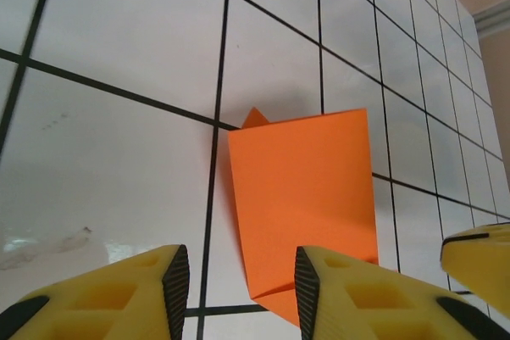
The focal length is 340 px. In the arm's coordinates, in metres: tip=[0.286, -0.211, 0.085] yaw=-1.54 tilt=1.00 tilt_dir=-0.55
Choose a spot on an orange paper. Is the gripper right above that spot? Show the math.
Orange paper: at (302, 170)
Going straight down, the gripper lands at: (130, 255)
Offset right in the picture ≈ 0.087 m
Offset up in the picture ≈ 0.046 m
Picture right, in the arm's axes = (cos(yaw), sin(yaw)) = (cos(-1.54), sin(-1.54)) = (0.031, -1.000)
Picture up, in the arm's axes = (-sin(yaw), cos(yaw)) = (1.000, 0.031)
Move = offset right × picture right + offset up × picture up = 0.087 × (0.031, -1.000) + 0.046 × (1.000, 0.031) = (0.049, -0.086) m
Target = tip + move = (0.286, -0.211) + (0.049, -0.086) = (0.335, -0.297) m
Distance to move = √(0.049² + (-0.086)²) = 0.099 m
Lined up (within 0.02 m)? 0.099 ≥ 0.02, so no
